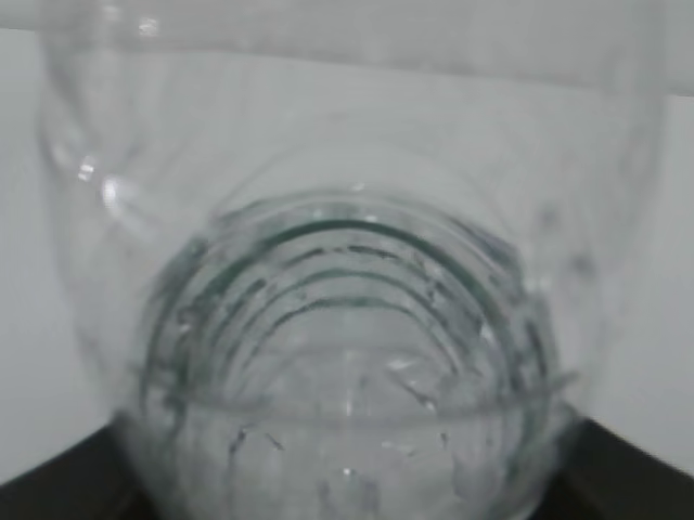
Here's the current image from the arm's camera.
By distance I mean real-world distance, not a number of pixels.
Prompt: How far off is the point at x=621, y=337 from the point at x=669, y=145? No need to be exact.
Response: Around 19 cm

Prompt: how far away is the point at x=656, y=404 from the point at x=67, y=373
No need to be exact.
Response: Around 25 cm

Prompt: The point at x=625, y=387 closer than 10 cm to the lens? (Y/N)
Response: N

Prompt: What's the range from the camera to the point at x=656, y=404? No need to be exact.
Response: Around 22 cm

